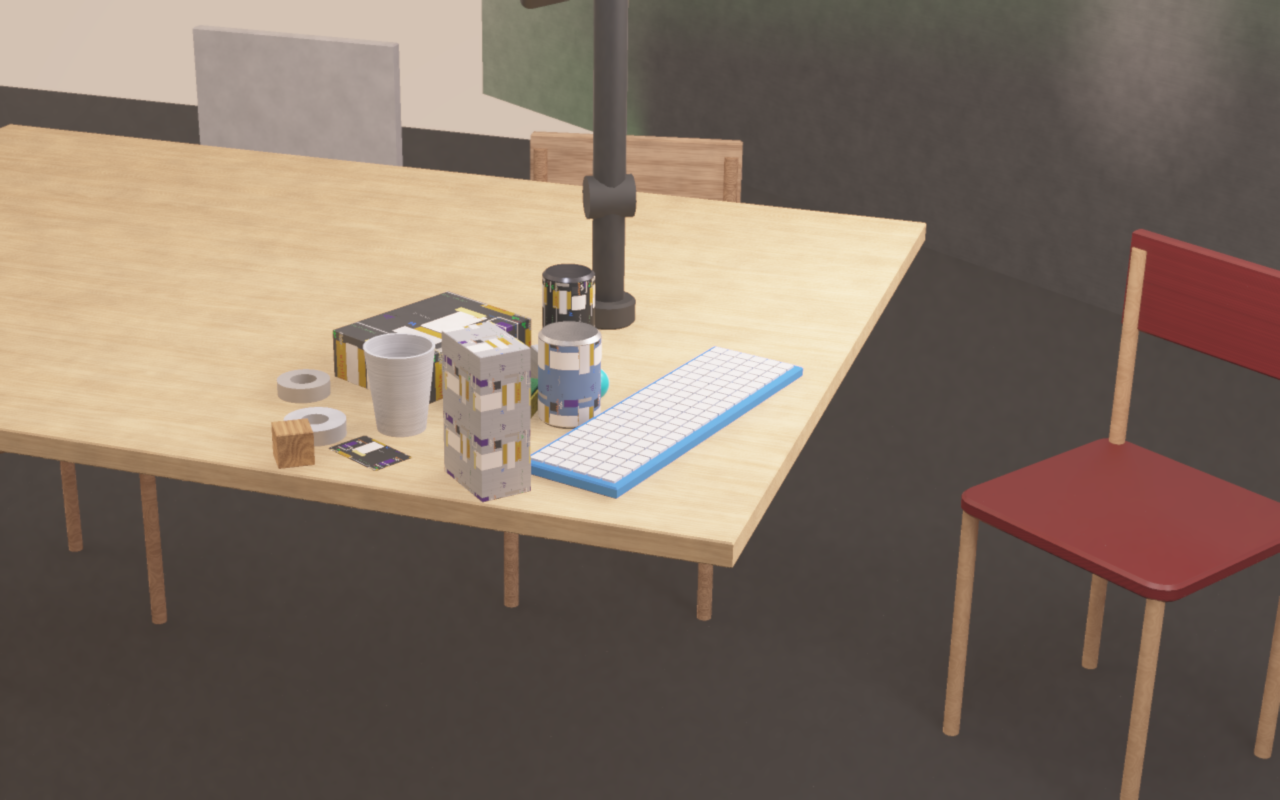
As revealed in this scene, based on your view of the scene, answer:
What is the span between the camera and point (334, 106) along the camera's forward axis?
508.2 centimetres

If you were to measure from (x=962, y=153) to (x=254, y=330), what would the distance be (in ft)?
11.78

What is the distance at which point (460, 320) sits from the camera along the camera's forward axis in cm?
244.3

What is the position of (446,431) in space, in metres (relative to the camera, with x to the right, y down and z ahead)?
(-0.213, 0.035, 2.150)

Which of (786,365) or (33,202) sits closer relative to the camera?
(786,365)

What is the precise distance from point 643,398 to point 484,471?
0.31m

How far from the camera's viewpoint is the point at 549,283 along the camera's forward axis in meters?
2.42

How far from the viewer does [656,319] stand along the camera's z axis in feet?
8.66

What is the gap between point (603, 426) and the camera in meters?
2.26

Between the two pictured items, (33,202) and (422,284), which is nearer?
(422,284)

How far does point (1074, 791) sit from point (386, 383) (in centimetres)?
161.6

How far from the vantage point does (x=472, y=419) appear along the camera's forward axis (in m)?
2.08

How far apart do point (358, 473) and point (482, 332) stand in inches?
8.59

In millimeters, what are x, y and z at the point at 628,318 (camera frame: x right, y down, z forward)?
(-15, -108, 2602)

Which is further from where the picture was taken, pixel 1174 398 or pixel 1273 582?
pixel 1174 398

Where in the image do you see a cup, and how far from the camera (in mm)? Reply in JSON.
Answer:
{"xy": [400, 381], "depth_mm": 2225}

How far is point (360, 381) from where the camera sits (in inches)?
94.38

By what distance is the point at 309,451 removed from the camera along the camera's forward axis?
2177 millimetres
